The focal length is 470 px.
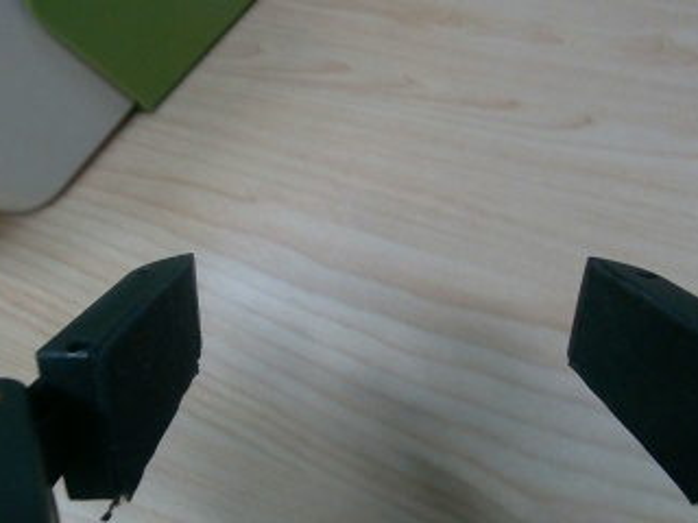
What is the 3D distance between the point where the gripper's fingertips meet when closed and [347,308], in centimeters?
5.3

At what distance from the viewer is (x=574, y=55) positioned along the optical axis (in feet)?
0.785

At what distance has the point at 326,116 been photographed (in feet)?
0.718

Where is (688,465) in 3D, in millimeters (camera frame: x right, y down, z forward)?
(49, 30, 69)

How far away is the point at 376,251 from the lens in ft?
0.582

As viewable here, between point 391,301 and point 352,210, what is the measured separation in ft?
0.143

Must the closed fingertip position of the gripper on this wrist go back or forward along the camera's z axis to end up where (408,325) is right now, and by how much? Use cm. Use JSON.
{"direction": "forward", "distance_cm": 4.8}

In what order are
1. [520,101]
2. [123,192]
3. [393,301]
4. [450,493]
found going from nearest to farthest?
[450,493], [393,301], [123,192], [520,101]

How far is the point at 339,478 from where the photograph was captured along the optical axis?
0.135 metres

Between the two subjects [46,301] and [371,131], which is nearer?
[46,301]

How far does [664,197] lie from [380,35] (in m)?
0.158

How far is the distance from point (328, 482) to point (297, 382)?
0.031m

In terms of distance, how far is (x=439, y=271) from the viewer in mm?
172

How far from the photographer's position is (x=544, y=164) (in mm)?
199

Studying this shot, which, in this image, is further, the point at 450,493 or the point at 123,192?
the point at 123,192

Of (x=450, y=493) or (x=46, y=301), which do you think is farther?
(x=46, y=301)

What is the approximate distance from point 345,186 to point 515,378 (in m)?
0.098

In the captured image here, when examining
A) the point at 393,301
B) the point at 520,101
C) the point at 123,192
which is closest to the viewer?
the point at 393,301

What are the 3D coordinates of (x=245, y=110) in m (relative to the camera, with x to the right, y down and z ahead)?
(-0.049, -0.072, 0.224)

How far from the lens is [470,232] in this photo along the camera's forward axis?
181mm

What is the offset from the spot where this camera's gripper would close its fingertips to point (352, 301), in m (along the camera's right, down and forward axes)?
(-0.005, 0.006, 0.053)

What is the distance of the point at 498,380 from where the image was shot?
5.89 inches

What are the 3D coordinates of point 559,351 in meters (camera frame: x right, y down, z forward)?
(0.068, 0.029, 0.154)

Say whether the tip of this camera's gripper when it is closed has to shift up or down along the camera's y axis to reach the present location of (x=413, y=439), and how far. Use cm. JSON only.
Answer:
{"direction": "down", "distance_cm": 4.4}

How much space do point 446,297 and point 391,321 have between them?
21 mm

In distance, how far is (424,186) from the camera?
0.194 m

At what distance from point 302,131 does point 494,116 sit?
0.087 m
